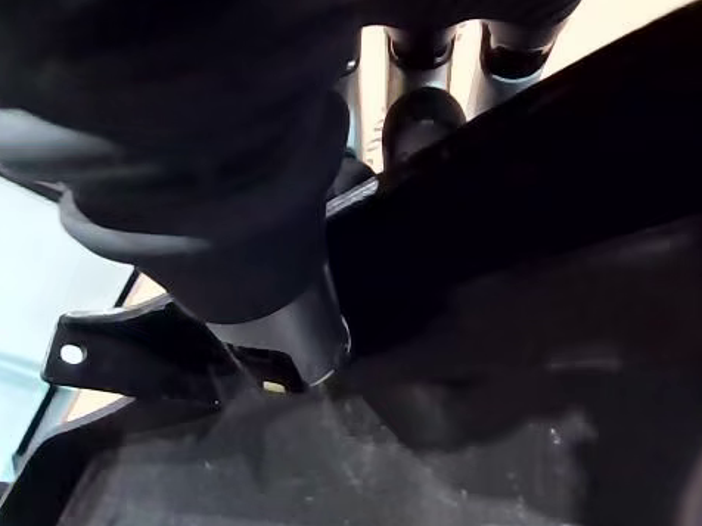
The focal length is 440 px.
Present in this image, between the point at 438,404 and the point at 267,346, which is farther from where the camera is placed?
the point at 438,404

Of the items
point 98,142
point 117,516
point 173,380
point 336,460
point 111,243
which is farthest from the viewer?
point 117,516

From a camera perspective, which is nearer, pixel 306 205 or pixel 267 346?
pixel 306 205

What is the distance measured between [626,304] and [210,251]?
10.3 cm

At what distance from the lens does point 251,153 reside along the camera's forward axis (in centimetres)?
5.2

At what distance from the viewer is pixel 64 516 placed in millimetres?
212

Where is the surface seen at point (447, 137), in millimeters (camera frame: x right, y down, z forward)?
(22, -29, 102)

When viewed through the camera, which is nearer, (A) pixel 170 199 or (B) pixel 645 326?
(A) pixel 170 199

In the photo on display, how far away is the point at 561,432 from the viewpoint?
11.0cm

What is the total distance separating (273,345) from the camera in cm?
8.9

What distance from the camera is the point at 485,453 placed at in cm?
11.6

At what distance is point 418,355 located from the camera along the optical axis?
0.437 feet

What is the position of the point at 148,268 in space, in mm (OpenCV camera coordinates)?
(-30, 1, 66)

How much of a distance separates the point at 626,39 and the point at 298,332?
0.263 feet

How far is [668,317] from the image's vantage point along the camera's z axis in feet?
0.352

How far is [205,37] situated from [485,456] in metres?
0.113

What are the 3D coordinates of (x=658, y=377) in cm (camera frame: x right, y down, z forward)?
(7.1, 2.7, 10.5)

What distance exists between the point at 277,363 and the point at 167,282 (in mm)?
35

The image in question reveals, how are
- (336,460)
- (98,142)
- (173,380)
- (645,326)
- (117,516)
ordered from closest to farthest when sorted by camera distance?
(98,142)
(645,326)
(336,460)
(173,380)
(117,516)

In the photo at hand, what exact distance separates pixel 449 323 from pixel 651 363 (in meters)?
0.049

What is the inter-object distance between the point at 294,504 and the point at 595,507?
0.080m

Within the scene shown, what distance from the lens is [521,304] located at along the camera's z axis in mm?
124

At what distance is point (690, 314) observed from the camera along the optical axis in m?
0.105
